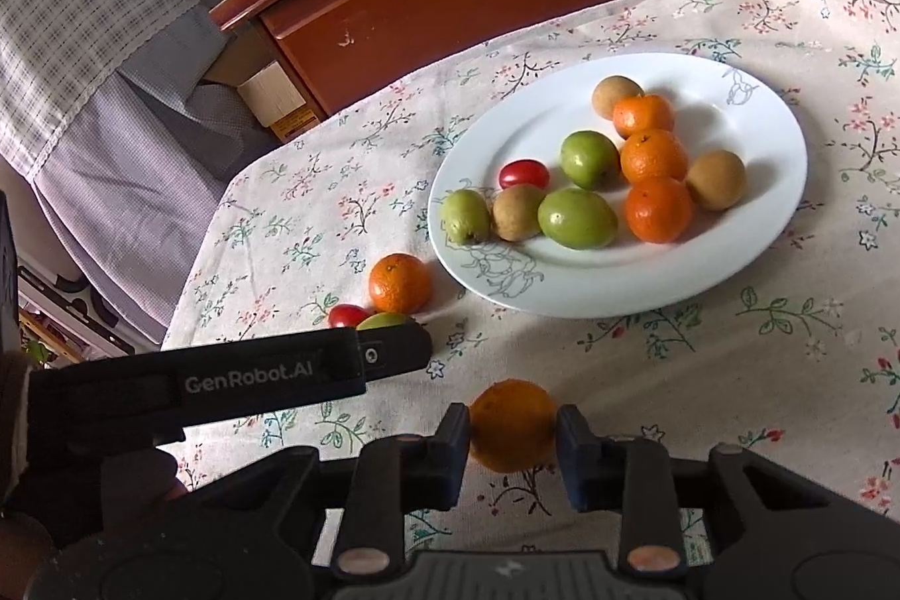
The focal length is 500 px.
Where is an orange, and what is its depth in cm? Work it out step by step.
Location: (512, 418)
Opposite edges: (513, 379), (513, 472)
Span in pixels = 472 - 379 = 93 px
True span: about 2.7 cm
Distance = focal length * true span / span in pixels = 500 * 2.7 / 93 = 14.5 cm
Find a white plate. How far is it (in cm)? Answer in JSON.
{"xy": [722, 107], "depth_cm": 24.3}
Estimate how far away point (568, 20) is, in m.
0.368
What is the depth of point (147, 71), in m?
0.440
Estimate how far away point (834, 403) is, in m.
0.146
